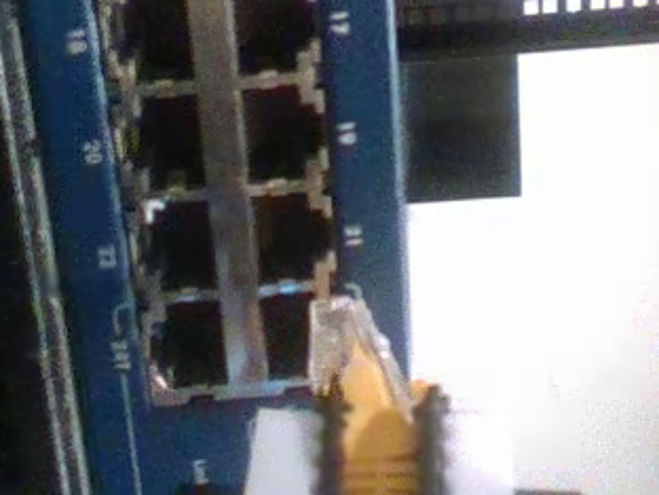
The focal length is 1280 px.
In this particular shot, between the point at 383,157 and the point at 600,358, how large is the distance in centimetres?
398.8

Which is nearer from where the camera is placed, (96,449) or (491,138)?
(96,449)

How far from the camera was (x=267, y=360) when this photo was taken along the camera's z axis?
0.580ft

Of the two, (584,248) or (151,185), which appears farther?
(584,248)

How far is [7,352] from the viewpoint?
0.162 meters

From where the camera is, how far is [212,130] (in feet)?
0.532

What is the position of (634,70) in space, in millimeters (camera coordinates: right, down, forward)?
(884, -510, 3670)

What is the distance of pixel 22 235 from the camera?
15.7cm

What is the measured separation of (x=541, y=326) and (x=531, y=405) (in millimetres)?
268

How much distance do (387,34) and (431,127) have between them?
2.825 m

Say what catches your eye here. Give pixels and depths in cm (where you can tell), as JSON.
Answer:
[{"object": "port block", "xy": [199, 60], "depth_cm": 15.8}, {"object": "cable", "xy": [374, 468]}]

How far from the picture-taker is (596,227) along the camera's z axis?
3.879 m

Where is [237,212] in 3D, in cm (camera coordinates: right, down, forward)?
(-1.2, -0.5, 16.7)

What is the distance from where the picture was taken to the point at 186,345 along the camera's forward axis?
0.177 metres

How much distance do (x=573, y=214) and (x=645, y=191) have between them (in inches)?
8.83

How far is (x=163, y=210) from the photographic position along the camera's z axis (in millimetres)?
169

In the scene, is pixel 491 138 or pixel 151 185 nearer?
pixel 151 185

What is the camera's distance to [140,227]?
6.63 inches
